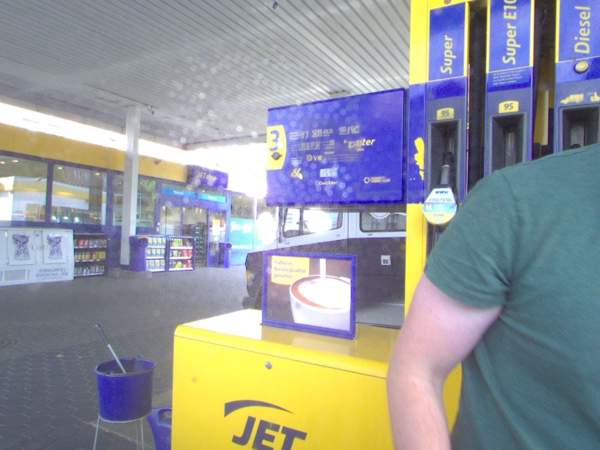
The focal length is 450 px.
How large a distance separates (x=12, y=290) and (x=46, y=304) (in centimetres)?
157

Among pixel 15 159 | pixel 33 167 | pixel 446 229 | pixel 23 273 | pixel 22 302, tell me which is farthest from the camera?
pixel 33 167

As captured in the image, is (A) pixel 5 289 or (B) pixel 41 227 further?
(B) pixel 41 227

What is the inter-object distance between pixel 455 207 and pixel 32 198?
16989 millimetres

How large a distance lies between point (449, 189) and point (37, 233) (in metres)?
10.6

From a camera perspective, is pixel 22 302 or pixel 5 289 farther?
pixel 5 289

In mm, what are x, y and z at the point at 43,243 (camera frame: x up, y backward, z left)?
(-396, -9759, 5855)

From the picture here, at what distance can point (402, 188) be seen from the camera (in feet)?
4.04

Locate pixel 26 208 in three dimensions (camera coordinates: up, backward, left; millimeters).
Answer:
(575, -14874, 9587)

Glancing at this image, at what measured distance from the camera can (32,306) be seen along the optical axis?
7431mm

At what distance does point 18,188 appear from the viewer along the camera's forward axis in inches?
566

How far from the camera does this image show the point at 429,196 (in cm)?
123

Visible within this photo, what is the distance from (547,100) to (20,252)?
10.5 meters

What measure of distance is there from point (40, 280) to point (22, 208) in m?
6.62

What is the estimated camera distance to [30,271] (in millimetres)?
9426

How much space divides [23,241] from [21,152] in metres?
2.18

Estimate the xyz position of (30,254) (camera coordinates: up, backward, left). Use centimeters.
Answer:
(-62, -943, 597)

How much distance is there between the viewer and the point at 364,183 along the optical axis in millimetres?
1270

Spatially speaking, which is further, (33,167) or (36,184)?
(36,184)

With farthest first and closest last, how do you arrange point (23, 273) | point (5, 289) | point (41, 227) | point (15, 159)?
point (15, 159), point (41, 227), point (23, 273), point (5, 289)

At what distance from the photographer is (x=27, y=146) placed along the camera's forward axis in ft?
33.2

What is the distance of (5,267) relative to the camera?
29.3 feet

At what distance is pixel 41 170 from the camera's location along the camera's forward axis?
12.9m
